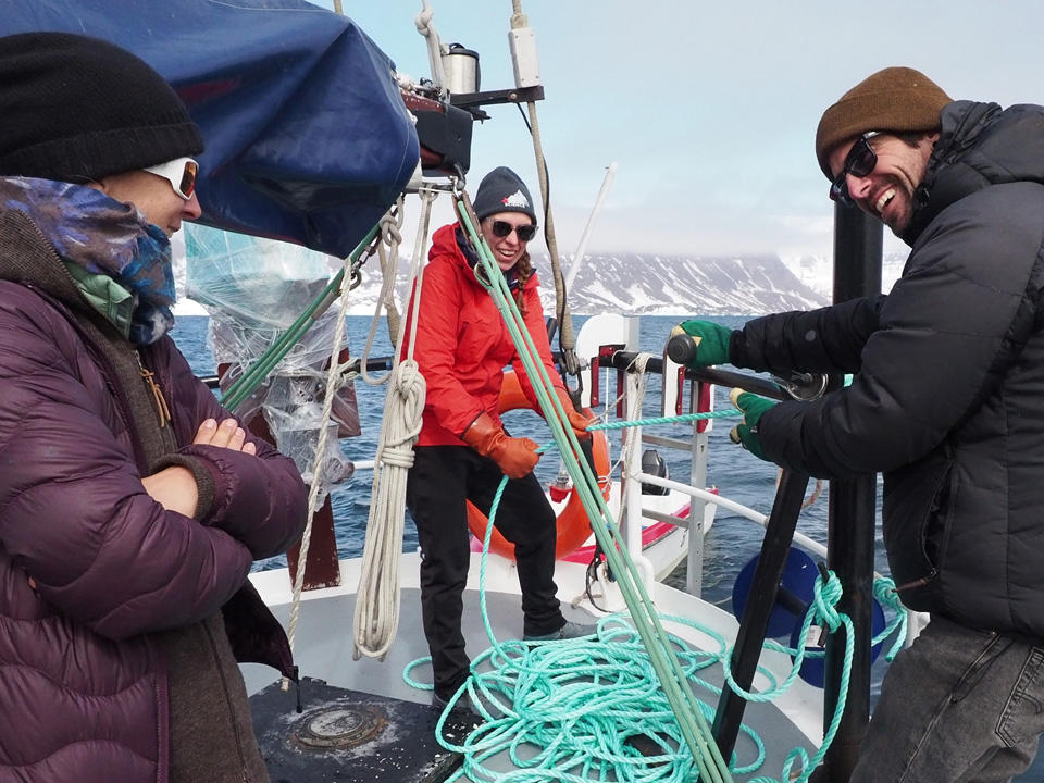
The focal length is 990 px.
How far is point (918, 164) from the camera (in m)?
1.678
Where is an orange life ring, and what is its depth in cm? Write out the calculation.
Location: (572, 508)
Endpoints: (513, 373), (557, 558)
Span in the image = sqrt((557 - 513)**2 + (558 - 373)**2) = 190 px
True span ~ 65.9 cm
Depth = focal length * true span / span in the image = 990 * 65.9 / 190 = 343.4 cm
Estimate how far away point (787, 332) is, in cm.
204.0
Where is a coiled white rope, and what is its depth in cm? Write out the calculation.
Location: (392, 477)
Endpoints: (372, 657), (424, 187)
Span in the image = sqrt((424 - 372)**2 + (657 - 187)**2) = 473 px
True span ~ 105.3 cm
Depth = focal length * true span / span in the image = 990 * 105.3 / 473 = 220.4 cm
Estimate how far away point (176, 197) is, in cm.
141.5
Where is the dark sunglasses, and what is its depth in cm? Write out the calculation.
Location: (854, 168)
Endpoints: (836, 200), (875, 131)
Span in the image = sqrt((875 - 836)**2 + (200 - 131)**2) = 79 px
True span ~ 13.7 cm
Depth = focal length * true span / span in the image = 990 * 13.7 / 79 = 171.7 cm
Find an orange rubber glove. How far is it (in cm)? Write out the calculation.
Location: (501, 447)
Endpoints: (469, 426), (533, 468)
Span in the image = sqrt((533 - 469)**2 + (468 - 426)**2) = 77 px
True span ~ 19.2 cm
Depth = focal length * true span / span in the image = 990 * 19.2 / 77 = 246.9 cm
